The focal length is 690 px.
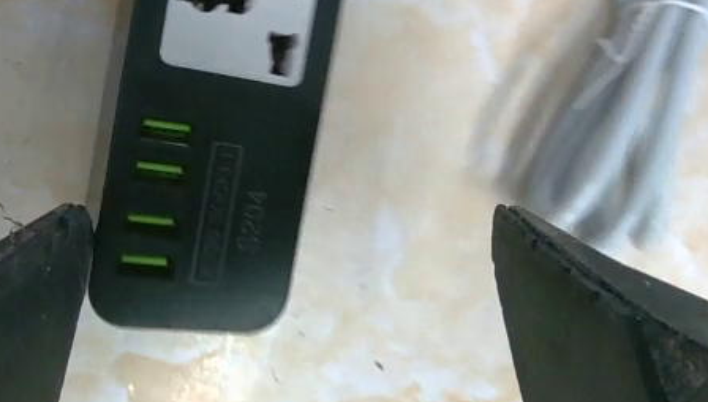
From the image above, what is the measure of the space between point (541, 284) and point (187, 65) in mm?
86

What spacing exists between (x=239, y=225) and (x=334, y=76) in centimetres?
6.0

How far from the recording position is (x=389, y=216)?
0.708 feet

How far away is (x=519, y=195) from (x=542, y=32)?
0.179 feet

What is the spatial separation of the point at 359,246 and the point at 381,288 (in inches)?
0.66

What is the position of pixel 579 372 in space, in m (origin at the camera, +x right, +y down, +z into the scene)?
(0.034, 0.026, 0.110)

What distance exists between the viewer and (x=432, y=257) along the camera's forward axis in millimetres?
226

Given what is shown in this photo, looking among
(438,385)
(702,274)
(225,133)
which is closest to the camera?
(225,133)

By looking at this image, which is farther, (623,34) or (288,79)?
(623,34)

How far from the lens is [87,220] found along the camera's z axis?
0.475 ft

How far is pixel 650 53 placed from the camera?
212mm

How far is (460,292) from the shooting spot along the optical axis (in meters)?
0.234

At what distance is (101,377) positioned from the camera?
18.6cm

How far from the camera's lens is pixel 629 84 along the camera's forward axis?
8.35 inches

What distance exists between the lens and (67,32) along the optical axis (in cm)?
16.3

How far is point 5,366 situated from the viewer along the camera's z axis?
0.338ft

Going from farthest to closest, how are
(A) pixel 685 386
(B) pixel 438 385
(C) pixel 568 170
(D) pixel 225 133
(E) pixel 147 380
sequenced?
(B) pixel 438 385, (C) pixel 568 170, (E) pixel 147 380, (D) pixel 225 133, (A) pixel 685 386

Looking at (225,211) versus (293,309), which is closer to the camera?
(225,211)

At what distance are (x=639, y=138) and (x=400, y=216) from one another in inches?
3.00

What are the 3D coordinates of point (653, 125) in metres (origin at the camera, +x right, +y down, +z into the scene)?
(0.091, -0.023, 0.215)

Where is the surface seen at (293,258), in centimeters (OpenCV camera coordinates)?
(-1.5, 1.4, 16.9)

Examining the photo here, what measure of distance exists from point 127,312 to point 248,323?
0.029 m
